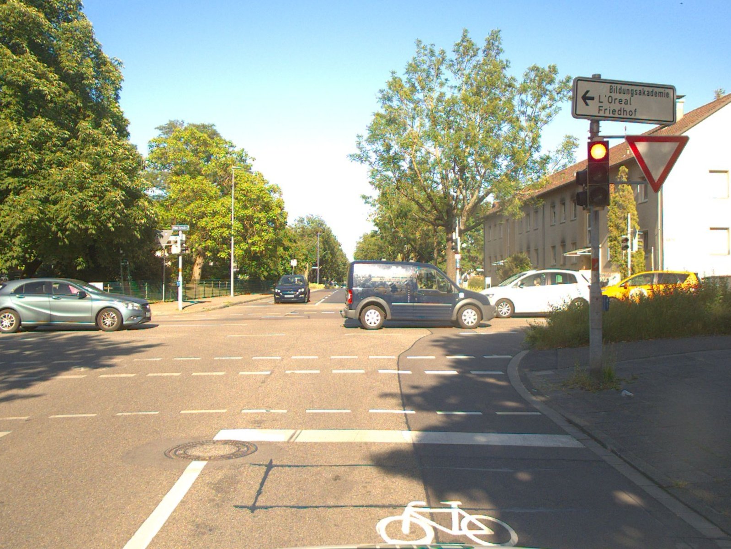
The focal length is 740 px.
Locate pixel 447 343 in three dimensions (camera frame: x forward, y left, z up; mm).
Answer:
(15598, -1743, -1395)

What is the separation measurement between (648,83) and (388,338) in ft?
28.3

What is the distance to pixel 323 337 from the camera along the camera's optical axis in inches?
686

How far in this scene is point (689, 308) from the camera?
14.4 metres

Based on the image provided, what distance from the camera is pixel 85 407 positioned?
28.4 feet

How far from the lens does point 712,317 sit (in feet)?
46.4

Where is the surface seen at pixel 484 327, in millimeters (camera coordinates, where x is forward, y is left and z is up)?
(20045, -3226, -1379)

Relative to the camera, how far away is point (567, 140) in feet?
123

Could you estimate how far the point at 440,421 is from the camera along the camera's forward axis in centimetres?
774

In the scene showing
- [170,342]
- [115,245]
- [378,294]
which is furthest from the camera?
[115,245]

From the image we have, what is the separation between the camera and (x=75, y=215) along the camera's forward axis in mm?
28727

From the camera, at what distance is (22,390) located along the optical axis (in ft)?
33.4

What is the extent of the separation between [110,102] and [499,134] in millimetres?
18046

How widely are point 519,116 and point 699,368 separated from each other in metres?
28.5

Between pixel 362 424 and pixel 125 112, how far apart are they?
38488 mm

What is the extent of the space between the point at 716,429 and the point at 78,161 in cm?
2906

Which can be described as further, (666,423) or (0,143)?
(0,143)

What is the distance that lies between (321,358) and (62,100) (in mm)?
24881

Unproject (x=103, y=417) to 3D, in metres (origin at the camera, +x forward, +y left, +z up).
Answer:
(7.91, 2.79, -1.46)

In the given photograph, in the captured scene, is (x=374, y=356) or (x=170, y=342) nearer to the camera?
(x=374, y=356)

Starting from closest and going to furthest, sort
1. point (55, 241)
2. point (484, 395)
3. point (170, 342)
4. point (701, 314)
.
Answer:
point (484, 395) → point (701, 314) → point (170, 342) → point (55, 241)

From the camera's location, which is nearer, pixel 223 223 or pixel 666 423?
pixel 666 423

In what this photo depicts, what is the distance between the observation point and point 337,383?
10.2 meters
